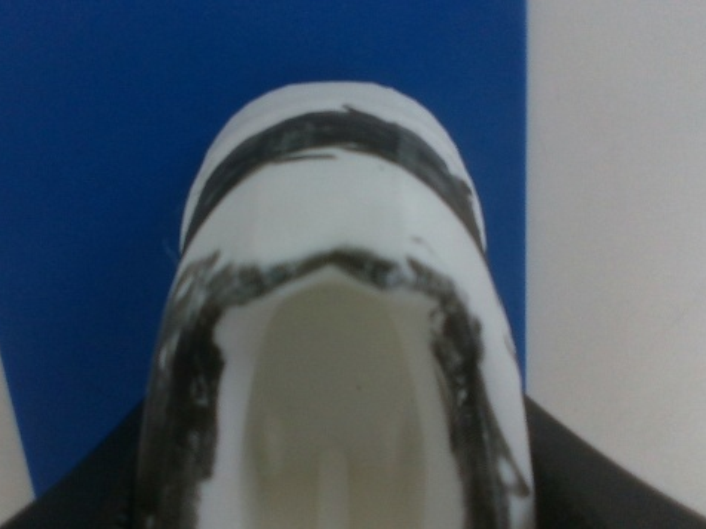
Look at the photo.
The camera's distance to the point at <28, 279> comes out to 13.3 centimeters.
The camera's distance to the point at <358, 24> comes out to 12.5 centimeters.
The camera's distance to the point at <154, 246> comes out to 13.3 centimeters.
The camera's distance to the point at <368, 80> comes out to 12.8 centimeters.
